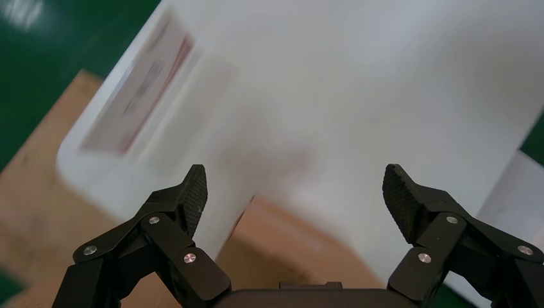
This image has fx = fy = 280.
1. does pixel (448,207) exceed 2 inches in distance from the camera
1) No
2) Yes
2
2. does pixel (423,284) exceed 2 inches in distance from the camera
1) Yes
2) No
1
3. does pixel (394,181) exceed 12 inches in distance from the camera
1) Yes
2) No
2
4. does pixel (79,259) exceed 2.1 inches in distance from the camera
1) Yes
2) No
1
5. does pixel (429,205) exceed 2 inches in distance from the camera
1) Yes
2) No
1
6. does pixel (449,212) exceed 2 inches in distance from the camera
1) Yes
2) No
1
